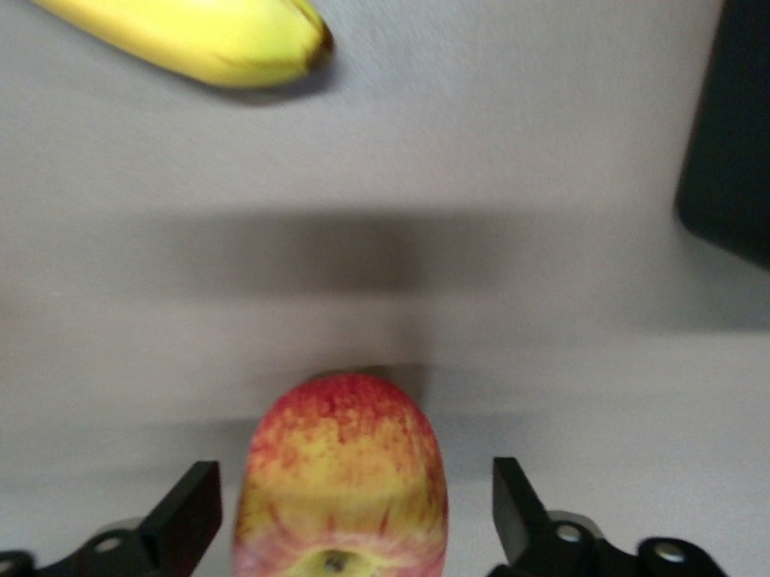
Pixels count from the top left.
Which way would a fan aimed from the banana seen at (220, 42) at the apple seen at (343, 489) push the air, left or right as seen by the camera? Format: JSON Answer: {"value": "right"}
A gripper sweeps horizontally across the image from the left edge to the right edge. Which does it pass first, the banana seen at (220, 42) or the apple seen at (343, 489)? Format: JSON Answer: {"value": "the banana"}
Starting a slow downward pan at the top of the picture, which would a viewer see before the other: the banana seen at (220, 42) or the apple seen at (343, 489)? Format: JSON Answer: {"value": "the banana"}
